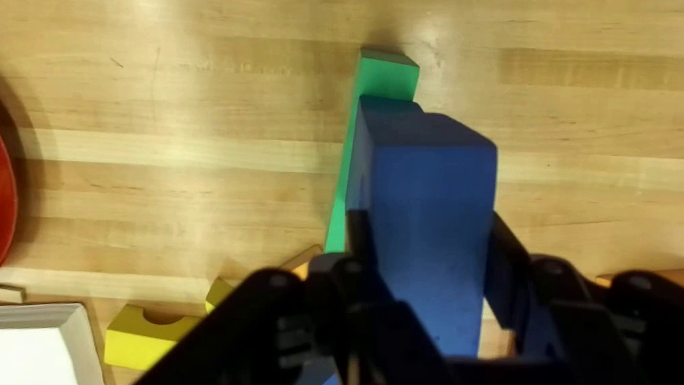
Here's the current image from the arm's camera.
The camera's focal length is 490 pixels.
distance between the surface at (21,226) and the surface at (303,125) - 26.4cm
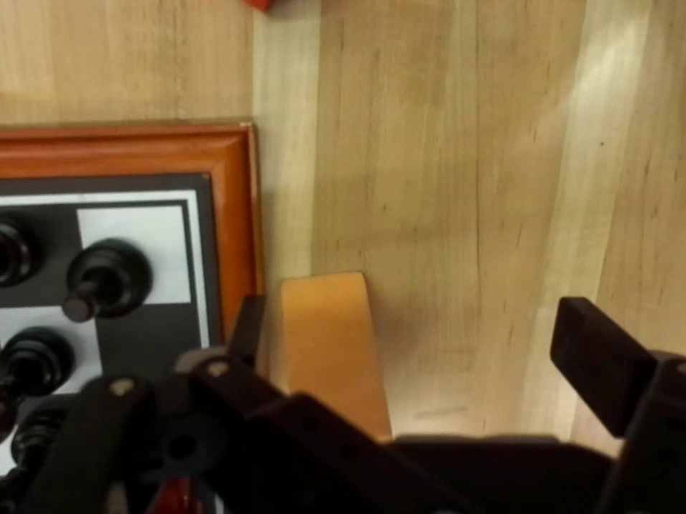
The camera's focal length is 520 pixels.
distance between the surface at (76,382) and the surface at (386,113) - 17.4cm
